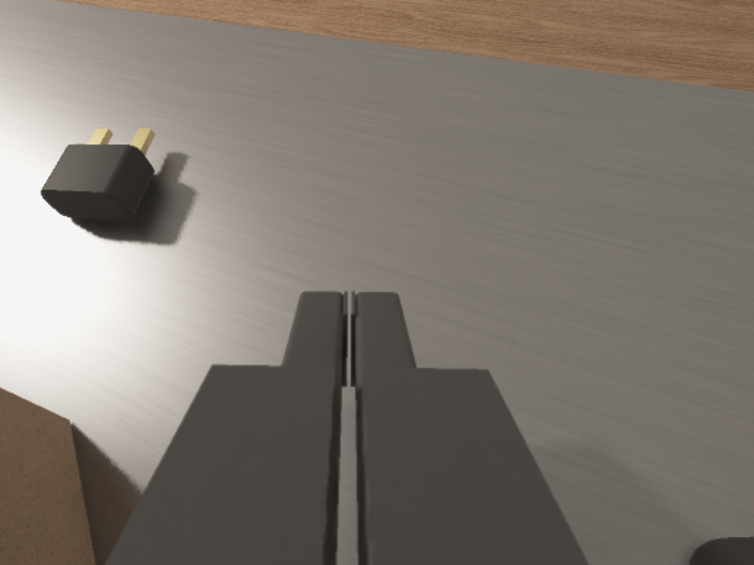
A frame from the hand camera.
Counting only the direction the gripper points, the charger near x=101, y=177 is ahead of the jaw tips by 0.076 metres.
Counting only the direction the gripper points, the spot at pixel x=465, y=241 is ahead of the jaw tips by 0.047 metres.
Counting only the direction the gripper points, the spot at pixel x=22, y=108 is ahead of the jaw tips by 0.153 metres.
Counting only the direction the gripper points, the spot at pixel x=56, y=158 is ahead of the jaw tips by 0.120 metres.
